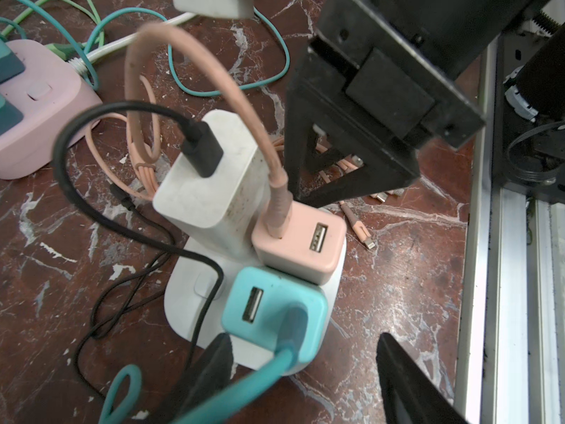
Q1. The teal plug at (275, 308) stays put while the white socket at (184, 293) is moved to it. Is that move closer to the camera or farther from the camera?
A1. closer

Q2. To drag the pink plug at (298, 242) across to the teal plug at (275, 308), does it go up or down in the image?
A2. down

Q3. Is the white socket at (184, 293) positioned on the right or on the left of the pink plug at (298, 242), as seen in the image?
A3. left

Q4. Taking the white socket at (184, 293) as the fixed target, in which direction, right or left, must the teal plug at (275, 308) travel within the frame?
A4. left

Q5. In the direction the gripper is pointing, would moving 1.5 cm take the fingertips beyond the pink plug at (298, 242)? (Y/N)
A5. N

